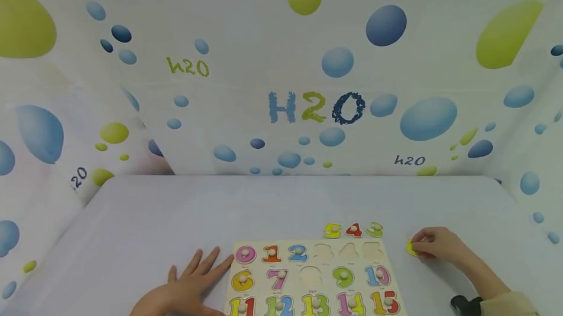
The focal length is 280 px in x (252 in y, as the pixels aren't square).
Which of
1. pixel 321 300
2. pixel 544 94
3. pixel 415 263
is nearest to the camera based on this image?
pixel 321 300

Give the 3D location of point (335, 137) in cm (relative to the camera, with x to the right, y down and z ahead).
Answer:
(12.7, -5.2, 64.6)

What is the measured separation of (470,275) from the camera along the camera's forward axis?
1.412 feet

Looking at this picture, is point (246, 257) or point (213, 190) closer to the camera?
point (246, 257)

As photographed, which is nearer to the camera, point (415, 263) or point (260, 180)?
point (415, 263)

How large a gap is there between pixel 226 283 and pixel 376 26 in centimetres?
54.7

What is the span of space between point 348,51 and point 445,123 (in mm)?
285

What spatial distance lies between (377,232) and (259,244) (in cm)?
24.6

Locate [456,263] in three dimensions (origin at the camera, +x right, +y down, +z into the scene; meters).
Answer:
(0.298, 0.199, 0.456)

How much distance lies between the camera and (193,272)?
19.69 inches

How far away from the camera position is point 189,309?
0.42 meters

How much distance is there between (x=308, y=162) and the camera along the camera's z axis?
0.71 metres

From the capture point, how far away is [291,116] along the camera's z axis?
598 mm

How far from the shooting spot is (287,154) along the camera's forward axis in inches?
27.36

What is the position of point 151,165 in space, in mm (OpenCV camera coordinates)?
(-329, 22, 753)

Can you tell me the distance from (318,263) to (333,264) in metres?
0.03

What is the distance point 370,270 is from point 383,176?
12.32 inches

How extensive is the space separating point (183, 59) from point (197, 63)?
0.100 ft

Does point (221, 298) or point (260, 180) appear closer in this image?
point (221, 298)

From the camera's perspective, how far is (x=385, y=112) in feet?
1.92

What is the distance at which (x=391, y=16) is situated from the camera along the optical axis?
45.1 centimetres

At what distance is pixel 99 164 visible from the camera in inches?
27.50

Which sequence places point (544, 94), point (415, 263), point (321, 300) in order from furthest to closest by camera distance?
1. point (544, 94)
2. point (415, 263)
3. point (321, 300)
